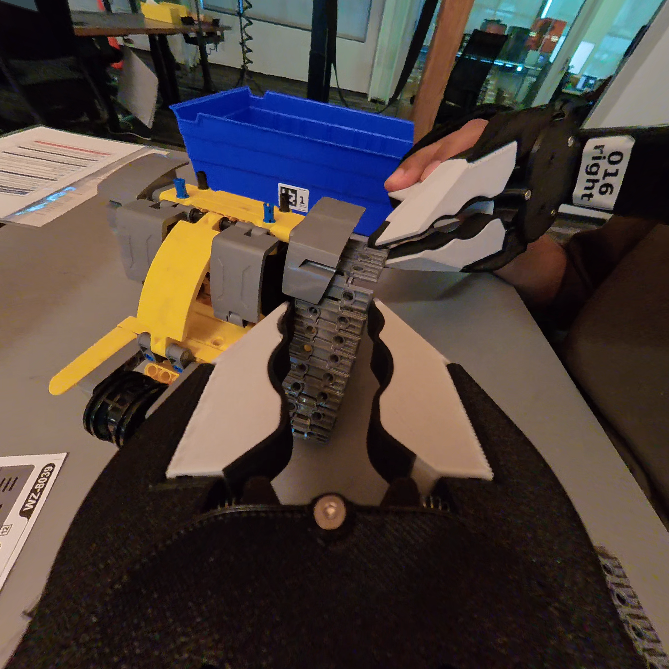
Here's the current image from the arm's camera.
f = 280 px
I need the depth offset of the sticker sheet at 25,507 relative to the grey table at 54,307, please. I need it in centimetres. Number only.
-8.8
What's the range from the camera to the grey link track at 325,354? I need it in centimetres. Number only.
14.5
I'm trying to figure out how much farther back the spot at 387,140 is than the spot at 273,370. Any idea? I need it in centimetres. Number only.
36.9
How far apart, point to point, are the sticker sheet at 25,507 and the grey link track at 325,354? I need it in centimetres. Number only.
17.5
